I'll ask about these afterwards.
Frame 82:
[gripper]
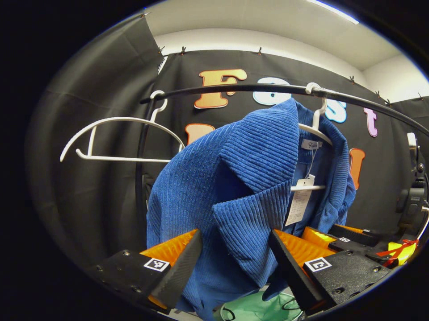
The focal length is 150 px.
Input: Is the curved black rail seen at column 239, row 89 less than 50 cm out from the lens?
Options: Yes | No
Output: Yes
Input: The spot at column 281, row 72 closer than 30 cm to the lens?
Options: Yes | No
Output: No
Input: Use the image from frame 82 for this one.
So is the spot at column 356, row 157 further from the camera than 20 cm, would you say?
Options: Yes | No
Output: Yes
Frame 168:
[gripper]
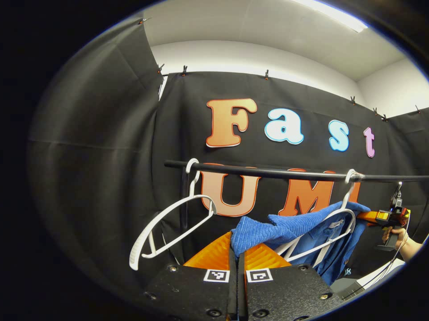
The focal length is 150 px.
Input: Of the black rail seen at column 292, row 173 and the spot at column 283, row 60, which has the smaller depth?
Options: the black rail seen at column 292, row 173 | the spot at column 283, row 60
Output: the black rail seen at column 292, row 173
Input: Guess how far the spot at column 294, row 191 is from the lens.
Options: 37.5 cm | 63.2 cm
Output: 63.2 cm
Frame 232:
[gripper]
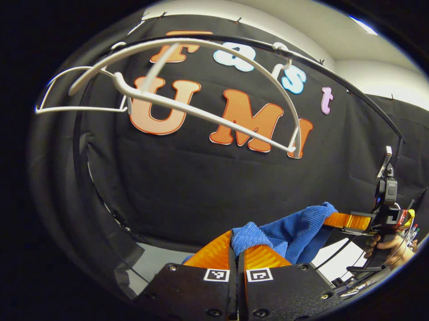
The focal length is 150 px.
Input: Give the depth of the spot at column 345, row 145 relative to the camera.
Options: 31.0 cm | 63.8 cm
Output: 63.8 cm
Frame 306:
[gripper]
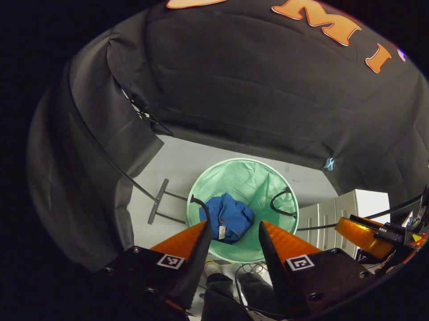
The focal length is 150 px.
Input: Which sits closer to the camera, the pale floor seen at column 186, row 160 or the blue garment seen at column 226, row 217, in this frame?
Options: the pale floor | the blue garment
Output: the blue garment
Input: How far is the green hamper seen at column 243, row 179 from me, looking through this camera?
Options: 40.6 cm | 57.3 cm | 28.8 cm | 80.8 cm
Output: 57.3 cm
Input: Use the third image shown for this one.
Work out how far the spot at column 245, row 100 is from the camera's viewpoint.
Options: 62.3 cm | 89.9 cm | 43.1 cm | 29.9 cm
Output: 62.3 cm
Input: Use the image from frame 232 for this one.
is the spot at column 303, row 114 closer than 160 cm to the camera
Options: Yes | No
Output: Yes
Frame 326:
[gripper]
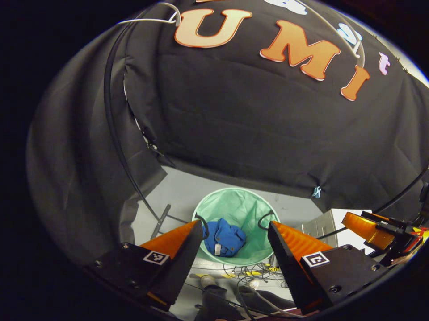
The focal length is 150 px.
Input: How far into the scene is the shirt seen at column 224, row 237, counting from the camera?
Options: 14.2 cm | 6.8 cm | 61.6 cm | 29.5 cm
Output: 61.6 cm
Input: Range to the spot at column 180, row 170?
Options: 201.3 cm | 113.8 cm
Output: 113.8 cm
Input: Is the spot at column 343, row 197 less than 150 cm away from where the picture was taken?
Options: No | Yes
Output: Yes
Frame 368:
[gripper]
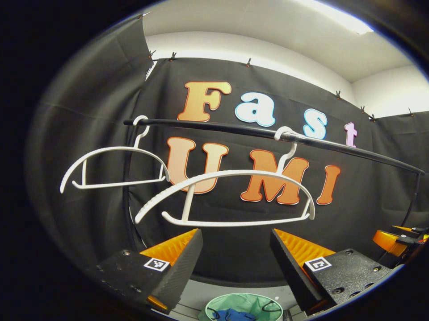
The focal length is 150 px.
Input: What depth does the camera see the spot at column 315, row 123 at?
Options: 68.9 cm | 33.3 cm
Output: 68.9 cm
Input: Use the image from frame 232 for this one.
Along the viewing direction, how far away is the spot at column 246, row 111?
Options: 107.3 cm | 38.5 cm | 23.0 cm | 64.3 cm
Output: 64.3 cm
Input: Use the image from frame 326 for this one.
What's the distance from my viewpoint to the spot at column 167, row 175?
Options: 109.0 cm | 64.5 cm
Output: 109.0 cm
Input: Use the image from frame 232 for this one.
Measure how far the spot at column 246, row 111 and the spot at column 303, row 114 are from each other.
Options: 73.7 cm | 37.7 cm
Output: 37.7 cm
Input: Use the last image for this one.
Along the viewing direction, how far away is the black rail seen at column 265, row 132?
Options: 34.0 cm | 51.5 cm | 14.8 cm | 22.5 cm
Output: 22.5 cm
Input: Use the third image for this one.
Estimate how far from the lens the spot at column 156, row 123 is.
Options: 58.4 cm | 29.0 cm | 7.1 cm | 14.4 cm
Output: 58.4 cm
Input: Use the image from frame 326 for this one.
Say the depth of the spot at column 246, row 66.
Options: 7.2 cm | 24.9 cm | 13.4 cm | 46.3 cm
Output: 46.3 cm
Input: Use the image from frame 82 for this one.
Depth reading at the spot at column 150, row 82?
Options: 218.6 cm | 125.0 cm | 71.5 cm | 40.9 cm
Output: 71.5 cm
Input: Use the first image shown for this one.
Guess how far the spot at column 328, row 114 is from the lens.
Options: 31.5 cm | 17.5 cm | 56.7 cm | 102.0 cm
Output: 56.7 cm
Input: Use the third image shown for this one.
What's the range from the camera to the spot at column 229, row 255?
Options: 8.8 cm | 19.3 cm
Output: 8.8 cm
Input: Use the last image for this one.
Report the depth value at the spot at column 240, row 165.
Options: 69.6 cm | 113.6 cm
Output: 69.6 cm
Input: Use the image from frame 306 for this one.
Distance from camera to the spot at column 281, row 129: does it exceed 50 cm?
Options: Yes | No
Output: Yes
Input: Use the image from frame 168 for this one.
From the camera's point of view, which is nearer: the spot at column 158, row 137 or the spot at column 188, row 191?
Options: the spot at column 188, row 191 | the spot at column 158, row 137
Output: the spot at column 188, row 191
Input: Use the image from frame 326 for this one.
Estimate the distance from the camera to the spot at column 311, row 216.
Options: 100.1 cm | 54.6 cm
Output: 100.1 cm
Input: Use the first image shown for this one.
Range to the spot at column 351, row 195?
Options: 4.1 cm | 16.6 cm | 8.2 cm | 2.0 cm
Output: 16.6 cm
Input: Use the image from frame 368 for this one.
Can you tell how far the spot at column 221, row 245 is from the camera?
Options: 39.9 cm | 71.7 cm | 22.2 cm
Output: 71.7 cm
